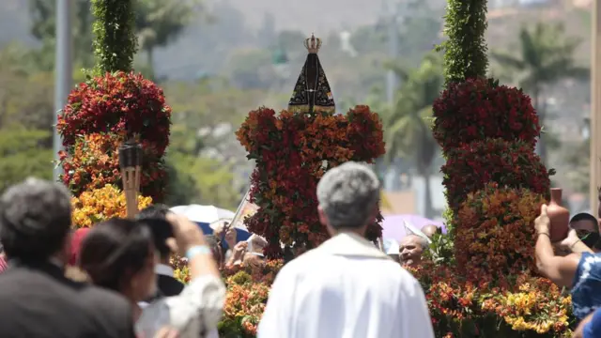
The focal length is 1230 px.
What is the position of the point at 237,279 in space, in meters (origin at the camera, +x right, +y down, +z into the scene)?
(-0.49, 0.86, 9.54)

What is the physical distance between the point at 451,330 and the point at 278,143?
7.68ft

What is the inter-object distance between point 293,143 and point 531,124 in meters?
2.03

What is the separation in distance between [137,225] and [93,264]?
214mm

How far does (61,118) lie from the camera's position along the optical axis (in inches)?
428

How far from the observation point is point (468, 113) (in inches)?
405

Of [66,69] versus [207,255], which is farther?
[66,69]

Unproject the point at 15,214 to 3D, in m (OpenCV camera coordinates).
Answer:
(-0.95, 0.15, 4.09)

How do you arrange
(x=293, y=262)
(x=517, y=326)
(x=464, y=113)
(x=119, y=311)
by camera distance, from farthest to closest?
(x=464, y=113) > (x=517, y=326) > (x=293, y=262) > (x=119, y=311)

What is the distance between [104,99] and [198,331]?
6491 millimetres

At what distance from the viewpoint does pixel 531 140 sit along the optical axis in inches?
408

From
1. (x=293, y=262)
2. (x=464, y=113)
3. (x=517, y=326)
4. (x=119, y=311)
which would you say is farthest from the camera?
(x=464, y=113)

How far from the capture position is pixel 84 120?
10695 millimetres

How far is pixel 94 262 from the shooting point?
14.1 feet

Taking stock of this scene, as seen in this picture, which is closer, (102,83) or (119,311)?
(119,311)

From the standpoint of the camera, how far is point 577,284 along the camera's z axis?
5.69 m

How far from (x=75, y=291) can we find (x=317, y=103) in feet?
22.1

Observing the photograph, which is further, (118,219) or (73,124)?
(73,124)

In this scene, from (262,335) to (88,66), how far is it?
61052mm

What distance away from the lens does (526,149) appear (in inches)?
387

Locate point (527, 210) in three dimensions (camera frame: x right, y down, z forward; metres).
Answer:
(1.68, 0.31, 9.11)

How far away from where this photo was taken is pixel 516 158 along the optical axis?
9688mm

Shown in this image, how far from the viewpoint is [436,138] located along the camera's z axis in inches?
416
